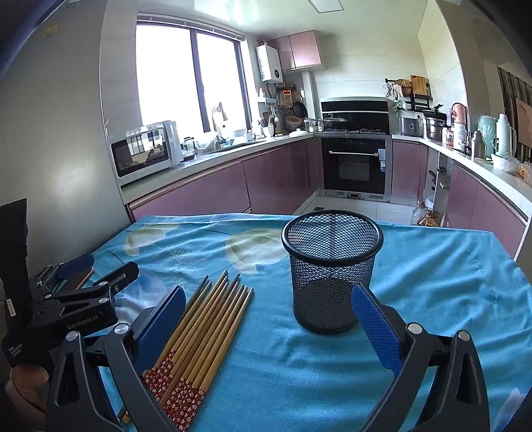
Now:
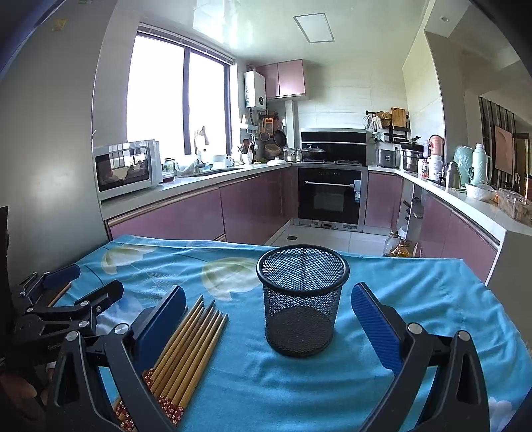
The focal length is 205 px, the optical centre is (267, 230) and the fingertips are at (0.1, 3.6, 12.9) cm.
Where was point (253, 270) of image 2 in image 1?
[279, 241]
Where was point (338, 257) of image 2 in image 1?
[371, 222]
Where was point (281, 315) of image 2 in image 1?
[309, 288]
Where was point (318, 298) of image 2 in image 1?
[350, 268]
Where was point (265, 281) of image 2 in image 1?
[292, 251]
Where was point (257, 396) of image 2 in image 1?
[282, 379]
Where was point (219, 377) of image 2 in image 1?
[243, 357]
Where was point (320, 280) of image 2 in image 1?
[350, 249]
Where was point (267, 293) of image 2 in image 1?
[295, 264]
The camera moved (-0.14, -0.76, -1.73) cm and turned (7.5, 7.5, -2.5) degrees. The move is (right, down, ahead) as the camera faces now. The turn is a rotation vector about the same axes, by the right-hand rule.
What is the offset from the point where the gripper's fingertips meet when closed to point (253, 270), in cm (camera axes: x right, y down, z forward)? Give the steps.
In image 1: (279, 241)
Lens distortion: small
With the camera's turn undone = (279, 241) rotated by (-7.5, -7.5, 2.5) degrees = (251, 268)
Parallax in x = 251 - 253 = -2 px, too small to triangulate
Depth ≈ 35.9 cm
Right of the camera ≈ -2.5 cm
Down from the camera ≈ 7.2 cm
Offset = (right, down, depth) - fingertips = (-2.5, 7.2, 35.9) - (0.1, 3.6, 12.9) = (-2.6, 3.6, 23.0) cm
Between the fingers? no
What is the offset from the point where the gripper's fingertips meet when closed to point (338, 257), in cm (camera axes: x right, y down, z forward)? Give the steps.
In image 1: (371, 222)
Lens distortion: small
With the camera's turn undone = (371, 222) rotated by (-7.5, -7.5, 2.5) degrees = (339, 252)
Parallax in y = 252 - 257 = -5 px, too small to triangulate
Depth ≈ 20.4 cm
Right of the camera ≈ 7.5 cm
Down from the camera ≈ 2.8 cm
Offset = (right, down, depth) - fingertips = (7.5, 2.8, 20.4) - (0.1, 3.6, 12.9) = (7.4, -0.8, 7.5) cm
Between the fingers? no
